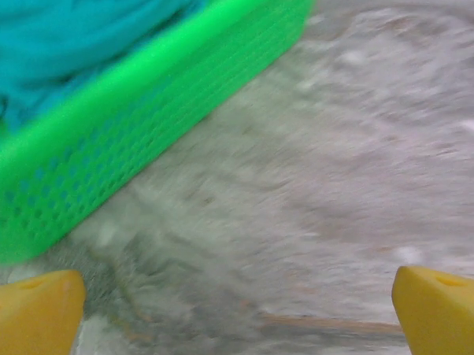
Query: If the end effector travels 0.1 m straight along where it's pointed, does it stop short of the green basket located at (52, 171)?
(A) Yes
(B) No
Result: B
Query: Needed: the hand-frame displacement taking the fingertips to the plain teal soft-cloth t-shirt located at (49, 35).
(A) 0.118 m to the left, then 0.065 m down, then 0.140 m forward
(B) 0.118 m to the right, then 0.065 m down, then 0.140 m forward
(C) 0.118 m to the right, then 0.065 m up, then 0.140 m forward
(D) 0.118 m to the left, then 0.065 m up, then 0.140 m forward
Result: D
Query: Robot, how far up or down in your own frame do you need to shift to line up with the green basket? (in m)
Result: 0.017 m up
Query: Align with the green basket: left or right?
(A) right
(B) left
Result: B
